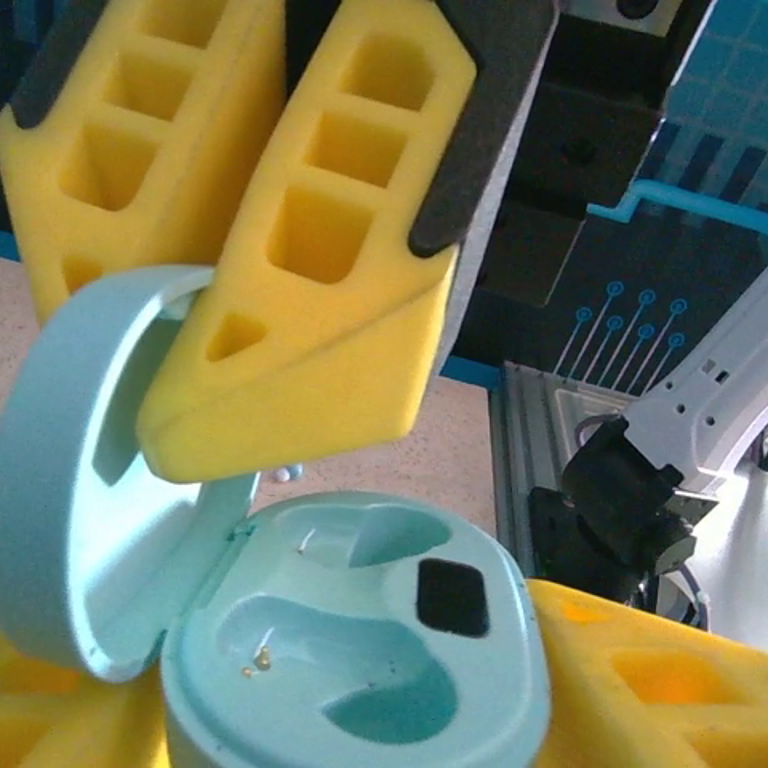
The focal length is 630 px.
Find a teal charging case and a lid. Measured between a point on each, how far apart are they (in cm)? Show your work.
Teal charging case: at (346, 631), depth ≈ 6.6 cm
Lid: at (104, 592), depth ≈ 6.3 cm
Gap across the image ≈ 2.5 cm
Depth gap = 6.6 - 6.3 = 0.3 cm
Straight-line distance = sqrt(gap across the image^2 + depth gap^2) = sqrt(2.5^2 + 0.3^2) = 2.5 cm
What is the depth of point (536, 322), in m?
0.71
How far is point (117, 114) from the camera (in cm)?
7.4
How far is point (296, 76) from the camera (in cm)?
9.8
